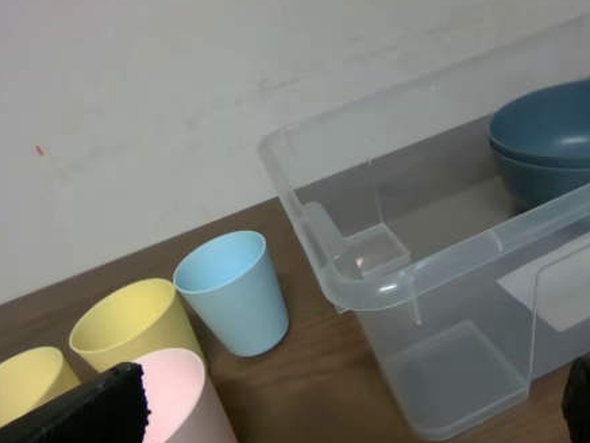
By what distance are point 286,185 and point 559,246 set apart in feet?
0.541

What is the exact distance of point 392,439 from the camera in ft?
0.857

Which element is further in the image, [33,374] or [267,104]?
[267,104]

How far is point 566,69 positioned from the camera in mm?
427

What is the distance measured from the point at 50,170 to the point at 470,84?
0.502 metres

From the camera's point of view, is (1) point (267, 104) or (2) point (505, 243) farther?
(1) point (267, 104)

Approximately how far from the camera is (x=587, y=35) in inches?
16.43

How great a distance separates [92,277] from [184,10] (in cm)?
35.6

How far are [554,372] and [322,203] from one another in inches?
10.23

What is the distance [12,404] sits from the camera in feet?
1.071

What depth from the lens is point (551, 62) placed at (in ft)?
1.390

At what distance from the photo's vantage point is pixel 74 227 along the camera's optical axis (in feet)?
1.991

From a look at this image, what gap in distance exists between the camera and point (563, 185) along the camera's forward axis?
12.39 inches

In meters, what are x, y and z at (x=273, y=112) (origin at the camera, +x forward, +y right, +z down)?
(0.582, -0.026, -0.142)

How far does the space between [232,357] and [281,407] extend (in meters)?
0.078

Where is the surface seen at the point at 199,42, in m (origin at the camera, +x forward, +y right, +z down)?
(0.537, -0.112, -0.211)

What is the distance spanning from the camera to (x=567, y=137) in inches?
16.53

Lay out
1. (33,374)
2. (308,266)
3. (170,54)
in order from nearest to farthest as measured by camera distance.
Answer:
(33,374)
(308,266)
(170,54)

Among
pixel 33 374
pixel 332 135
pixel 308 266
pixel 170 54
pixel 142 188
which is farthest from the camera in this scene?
pixel 142 188

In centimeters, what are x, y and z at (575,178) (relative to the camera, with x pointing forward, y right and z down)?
(30.6, 21.0, -3.2)

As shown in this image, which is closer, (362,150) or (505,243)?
(505,243)

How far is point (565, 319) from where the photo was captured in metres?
0.227

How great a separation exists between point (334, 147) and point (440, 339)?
257mm
